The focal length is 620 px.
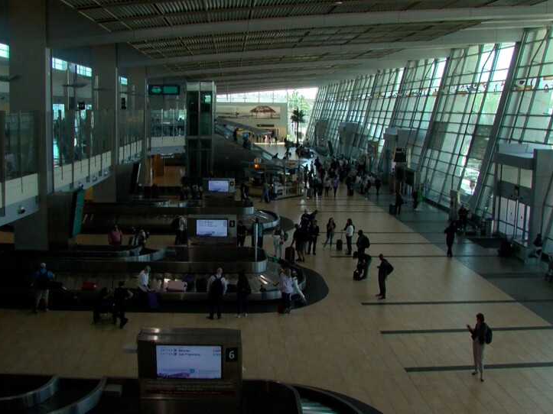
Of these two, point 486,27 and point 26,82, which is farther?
point 486,27

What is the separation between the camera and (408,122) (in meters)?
40.0

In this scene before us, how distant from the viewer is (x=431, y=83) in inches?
1466

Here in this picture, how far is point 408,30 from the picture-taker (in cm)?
2260

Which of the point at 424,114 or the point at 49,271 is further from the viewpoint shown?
the point at 424,114

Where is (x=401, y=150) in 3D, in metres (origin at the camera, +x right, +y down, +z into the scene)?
(6.36, -2.87, 31.69)

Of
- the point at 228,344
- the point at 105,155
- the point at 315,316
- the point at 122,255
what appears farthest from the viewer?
the point at 105,155

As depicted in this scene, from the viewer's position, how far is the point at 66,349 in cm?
1069

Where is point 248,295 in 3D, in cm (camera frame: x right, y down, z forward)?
(-62, 197, 1375)

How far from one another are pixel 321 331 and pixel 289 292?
48.5 inches

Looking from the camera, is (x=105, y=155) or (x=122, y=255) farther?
(x=105, y=155)

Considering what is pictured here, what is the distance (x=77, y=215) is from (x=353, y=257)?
7.41 metres

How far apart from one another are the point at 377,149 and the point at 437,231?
1738cm

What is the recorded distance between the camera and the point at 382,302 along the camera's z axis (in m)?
14.2

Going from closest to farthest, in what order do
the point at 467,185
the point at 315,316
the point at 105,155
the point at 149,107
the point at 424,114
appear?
the point at 315,316
the point at 105,155
the point at 467,185
the point at 424,114
the point at 149,107

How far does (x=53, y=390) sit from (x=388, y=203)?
24608 millimetres

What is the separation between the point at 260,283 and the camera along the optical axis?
14955 millimetres

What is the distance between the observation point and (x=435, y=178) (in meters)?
32.2

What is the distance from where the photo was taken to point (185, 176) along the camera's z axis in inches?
1689

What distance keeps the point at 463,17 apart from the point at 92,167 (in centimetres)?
1236

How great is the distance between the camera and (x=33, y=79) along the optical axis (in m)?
14.9

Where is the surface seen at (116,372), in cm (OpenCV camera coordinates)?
(-248, 257, 967)

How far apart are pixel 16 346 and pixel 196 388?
5.34m
